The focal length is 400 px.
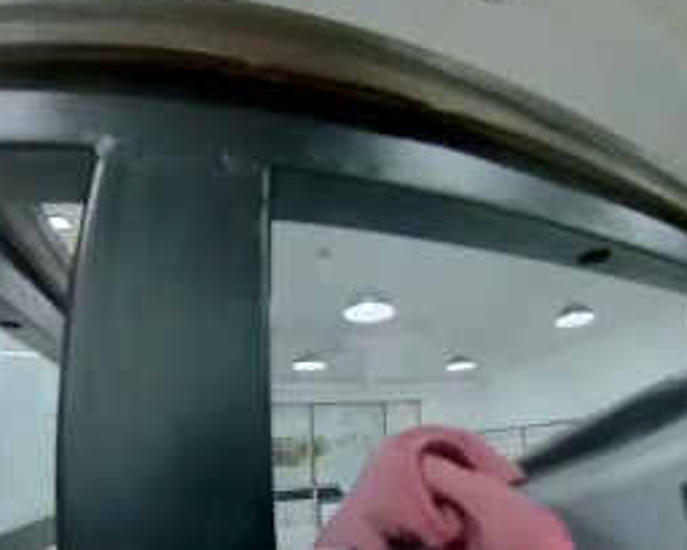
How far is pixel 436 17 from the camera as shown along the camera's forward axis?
2057 mm

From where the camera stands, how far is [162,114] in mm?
152

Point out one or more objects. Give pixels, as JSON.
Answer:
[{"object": "cloth", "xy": [441, 505]}, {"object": "handrail", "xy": [307, 57]}]

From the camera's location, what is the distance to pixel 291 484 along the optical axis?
21.104 feet

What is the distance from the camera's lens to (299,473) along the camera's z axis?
6563 mm

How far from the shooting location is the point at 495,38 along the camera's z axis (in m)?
2.16

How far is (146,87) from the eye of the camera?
15.2 cm
